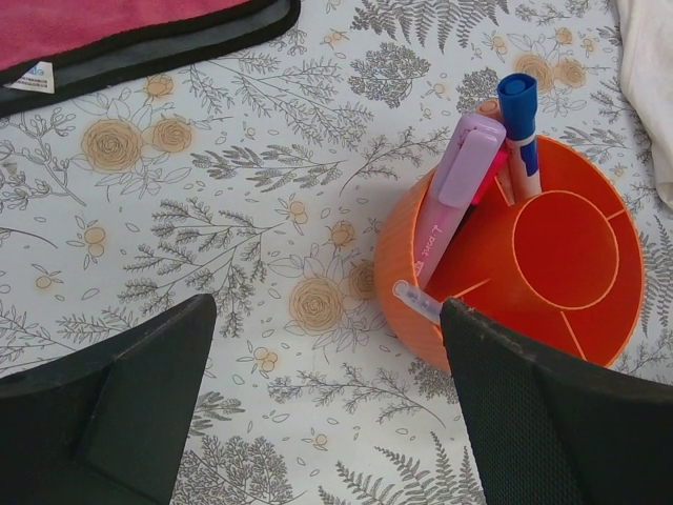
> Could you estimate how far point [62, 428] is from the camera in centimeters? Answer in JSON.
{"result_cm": 6.7}
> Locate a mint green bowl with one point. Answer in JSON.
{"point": null}
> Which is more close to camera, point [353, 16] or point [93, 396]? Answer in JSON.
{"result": "point [93, 396]"}
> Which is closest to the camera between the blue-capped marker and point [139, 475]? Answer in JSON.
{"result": "point [139, 475]"}
